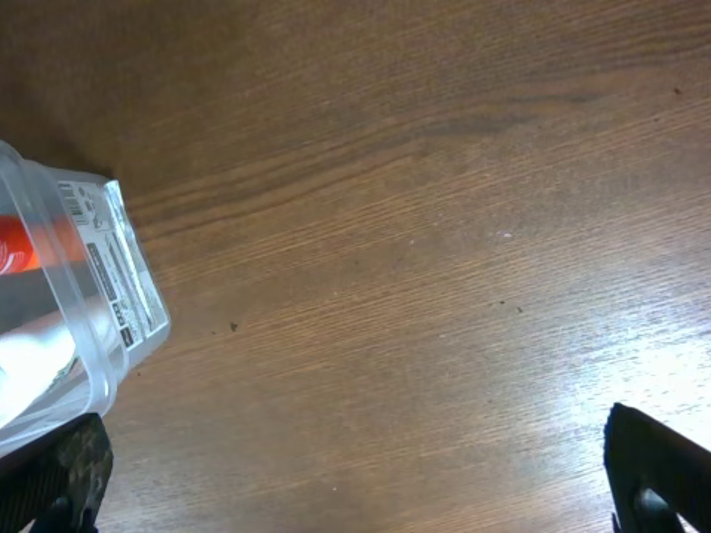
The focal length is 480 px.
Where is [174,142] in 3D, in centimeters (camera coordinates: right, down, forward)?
(-11.0, -7.5, 28.5)

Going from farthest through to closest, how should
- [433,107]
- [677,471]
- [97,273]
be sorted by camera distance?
[433,107]
[97,273]
[677,471]

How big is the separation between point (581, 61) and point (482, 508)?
0.278m

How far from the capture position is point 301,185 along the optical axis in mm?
286

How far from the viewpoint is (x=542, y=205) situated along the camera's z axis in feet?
0.925

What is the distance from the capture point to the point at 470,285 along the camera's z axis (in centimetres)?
29.1

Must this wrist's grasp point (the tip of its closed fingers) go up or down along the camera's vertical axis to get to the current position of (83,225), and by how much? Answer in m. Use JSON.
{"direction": "up", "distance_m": 0.055}

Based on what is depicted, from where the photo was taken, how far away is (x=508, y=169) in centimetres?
28.0

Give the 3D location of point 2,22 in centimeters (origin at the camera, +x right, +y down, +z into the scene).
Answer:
(-21.3, -14.7, 27.9)

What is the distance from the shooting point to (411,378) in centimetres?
30.1

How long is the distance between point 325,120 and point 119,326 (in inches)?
6.26

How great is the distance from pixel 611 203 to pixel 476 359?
0.119m

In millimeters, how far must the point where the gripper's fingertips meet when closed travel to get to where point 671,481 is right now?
55

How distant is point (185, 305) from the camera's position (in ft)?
0.984

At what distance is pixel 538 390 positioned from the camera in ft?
0.982

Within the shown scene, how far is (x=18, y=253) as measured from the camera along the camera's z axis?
20.9cm

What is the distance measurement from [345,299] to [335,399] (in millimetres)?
65

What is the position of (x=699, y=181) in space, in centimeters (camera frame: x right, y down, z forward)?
(19.4, -4.8, 27.6)

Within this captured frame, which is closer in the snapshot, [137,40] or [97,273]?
[97,273]

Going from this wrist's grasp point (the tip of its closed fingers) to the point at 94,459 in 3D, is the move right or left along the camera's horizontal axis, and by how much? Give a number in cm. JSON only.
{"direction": "left", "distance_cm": 4.4}

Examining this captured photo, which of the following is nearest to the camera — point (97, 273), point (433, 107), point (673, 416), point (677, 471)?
point (677, 471)

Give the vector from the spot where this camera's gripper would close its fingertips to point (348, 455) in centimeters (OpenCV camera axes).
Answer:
(-0.1, 8.8, 21.6)

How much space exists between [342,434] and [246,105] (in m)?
0.212

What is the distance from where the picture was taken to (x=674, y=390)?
29.6 cm

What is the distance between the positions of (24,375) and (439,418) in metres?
0.227

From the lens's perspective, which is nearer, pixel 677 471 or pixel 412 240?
pixel 677 471

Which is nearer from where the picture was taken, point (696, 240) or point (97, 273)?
point (97, 273)
